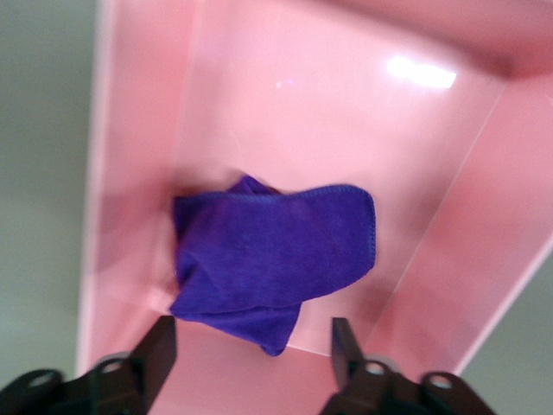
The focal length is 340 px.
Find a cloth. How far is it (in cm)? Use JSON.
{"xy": [272, 254], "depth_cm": 26.5}
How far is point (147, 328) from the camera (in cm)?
31.0
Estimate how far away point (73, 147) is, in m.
0.268
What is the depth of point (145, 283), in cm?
29.7
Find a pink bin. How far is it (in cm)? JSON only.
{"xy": [449, 216], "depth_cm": 26.1}
